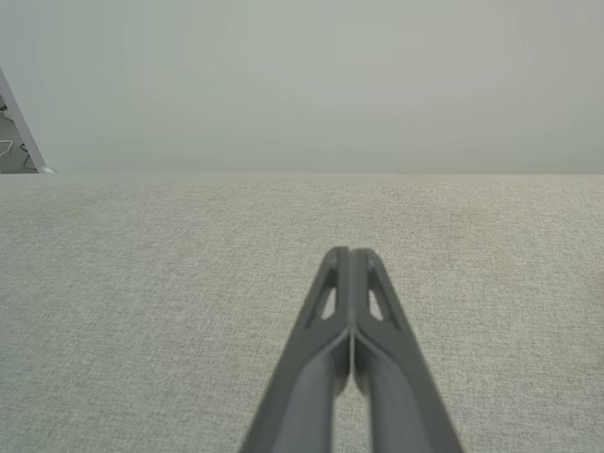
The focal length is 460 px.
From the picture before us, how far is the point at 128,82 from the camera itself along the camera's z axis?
0.731 metres

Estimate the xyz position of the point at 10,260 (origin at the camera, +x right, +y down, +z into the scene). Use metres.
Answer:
(-0.241, 0.028, 0.388)

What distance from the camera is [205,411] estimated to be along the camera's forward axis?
0.243 m

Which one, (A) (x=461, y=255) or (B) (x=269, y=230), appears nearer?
(A) (x=461, y=255)

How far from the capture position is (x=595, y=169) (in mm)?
594

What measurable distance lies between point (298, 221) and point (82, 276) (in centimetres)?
17.1

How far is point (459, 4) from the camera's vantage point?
530mm

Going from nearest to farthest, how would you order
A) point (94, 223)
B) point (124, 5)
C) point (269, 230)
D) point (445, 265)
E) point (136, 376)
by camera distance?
point (136, 376) → point (445, 265) → point (269, 230) → point (94, 223) → point (124, 5)

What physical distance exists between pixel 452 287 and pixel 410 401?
242mm

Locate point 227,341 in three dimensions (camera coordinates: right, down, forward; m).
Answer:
(-0.045, 0.070, 0.280)

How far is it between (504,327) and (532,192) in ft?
0.618

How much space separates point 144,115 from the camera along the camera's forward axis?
0.761 m

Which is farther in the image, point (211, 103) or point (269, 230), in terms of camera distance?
point (211, 103)

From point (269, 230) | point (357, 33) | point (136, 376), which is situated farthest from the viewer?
point (357, 33)

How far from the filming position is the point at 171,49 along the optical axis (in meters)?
0.676

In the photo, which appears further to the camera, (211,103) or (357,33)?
(211,103)

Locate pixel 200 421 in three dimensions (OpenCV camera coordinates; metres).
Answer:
(-0.052, 0.101, 0.239)

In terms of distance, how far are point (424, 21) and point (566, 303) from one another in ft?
1.366

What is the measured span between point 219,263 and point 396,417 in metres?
0.290

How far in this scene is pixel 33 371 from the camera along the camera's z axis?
282 mm

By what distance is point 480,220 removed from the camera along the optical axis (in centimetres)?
36.3

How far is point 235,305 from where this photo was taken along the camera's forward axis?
0.999ft

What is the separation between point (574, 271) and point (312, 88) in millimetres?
453
